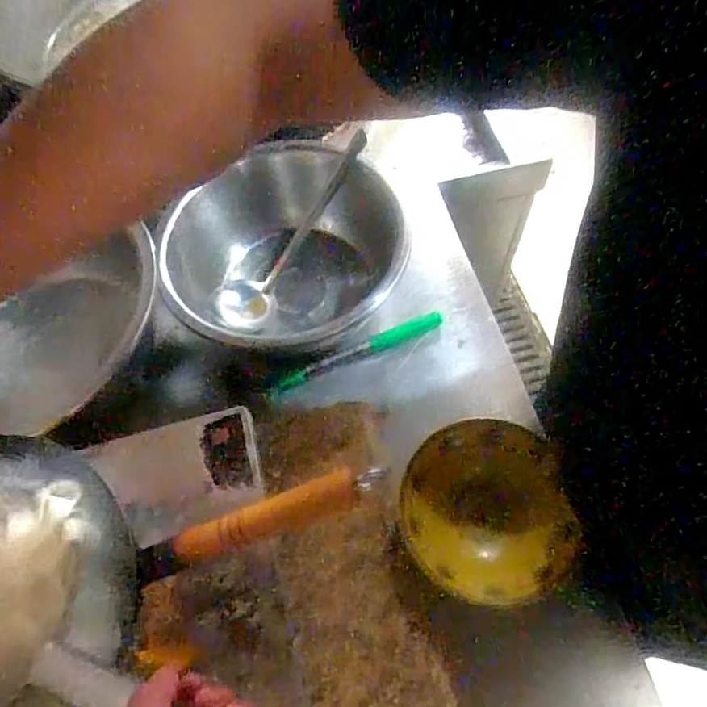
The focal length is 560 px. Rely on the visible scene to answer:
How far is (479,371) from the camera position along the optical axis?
2.549ft

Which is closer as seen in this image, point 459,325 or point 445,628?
point 445,628

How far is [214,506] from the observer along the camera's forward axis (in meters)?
0.608

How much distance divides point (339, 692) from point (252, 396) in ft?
1.160

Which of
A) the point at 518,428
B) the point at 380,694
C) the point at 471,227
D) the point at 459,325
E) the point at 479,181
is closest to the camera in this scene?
the point at 380,694

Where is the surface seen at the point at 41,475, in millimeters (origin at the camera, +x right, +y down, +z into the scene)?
(-278, 109, 500)

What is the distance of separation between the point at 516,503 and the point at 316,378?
11.73 inches

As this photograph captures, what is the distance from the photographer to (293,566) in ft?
2.006

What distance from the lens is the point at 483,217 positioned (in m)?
1.123

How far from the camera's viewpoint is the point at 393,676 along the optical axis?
0.573 meters

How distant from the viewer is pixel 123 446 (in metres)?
0.627

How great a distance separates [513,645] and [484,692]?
5.6 cm

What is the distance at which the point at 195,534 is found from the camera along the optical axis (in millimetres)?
438

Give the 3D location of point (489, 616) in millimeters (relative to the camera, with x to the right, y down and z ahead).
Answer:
(143, 276, 591)

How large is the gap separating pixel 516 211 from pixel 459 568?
77.2 cm

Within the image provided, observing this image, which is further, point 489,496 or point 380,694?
point 489,496

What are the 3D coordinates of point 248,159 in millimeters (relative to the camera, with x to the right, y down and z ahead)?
(-143, -264, 765)

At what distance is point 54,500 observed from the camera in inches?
18.83

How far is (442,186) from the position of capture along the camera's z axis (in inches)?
39.74

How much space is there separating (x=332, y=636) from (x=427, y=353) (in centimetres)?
38.2

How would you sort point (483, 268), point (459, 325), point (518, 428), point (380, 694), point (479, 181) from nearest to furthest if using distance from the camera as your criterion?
point (380, 694), point (518, 428), point (459, 325), point (479, 181), point (483, 268)

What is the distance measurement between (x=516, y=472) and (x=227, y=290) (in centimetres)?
46.4
